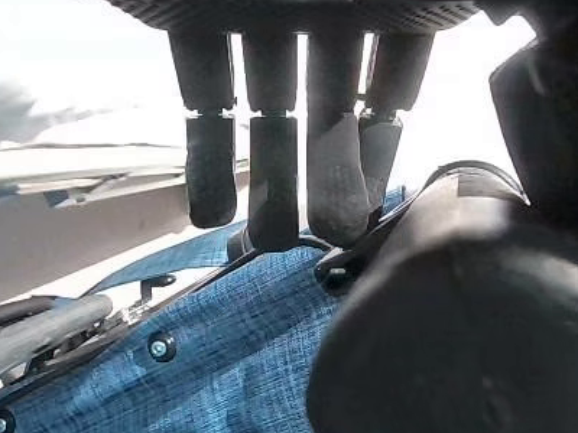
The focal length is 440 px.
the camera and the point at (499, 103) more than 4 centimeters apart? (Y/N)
Y.
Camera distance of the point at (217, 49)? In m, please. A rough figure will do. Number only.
0.11
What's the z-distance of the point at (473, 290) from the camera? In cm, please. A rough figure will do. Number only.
6
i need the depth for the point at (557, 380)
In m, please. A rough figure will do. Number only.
0.06
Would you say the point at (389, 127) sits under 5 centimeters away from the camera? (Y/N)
N.
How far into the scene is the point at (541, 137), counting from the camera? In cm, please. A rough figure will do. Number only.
6
